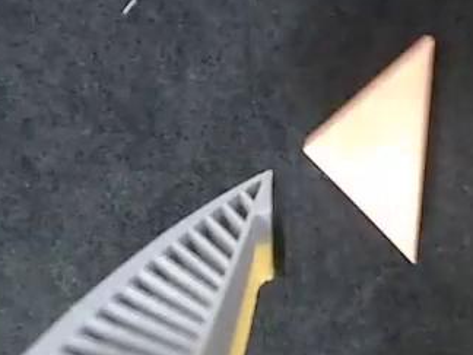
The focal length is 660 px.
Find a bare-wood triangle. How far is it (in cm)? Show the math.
Pixel: (381, 145)
Endpoints: (305, 139), (425, 150)
Size in pixels = √((425 - 305)² + (150 - 139)²) = 121 px
True size ≈ 2.6 cm
Depth = focal length × true size / size in pixels = 660 × 2.6 / 121 = 14.2 cm
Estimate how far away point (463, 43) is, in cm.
13.5
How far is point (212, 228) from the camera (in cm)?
11.0
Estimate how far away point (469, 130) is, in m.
0.141
